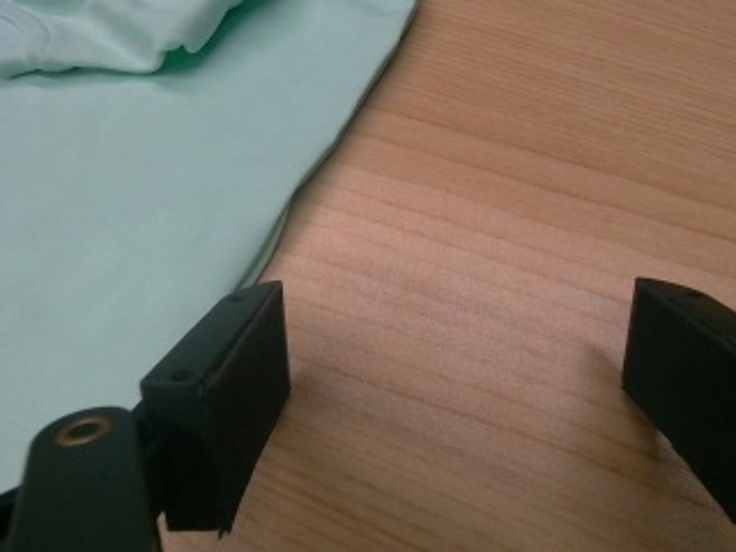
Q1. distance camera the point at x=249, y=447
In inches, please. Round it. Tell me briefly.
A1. Looks like 3 inches.

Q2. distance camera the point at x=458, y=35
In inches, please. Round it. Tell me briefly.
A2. Looks like 6 inches.

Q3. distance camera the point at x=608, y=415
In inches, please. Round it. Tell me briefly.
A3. Looks like 4 inches.

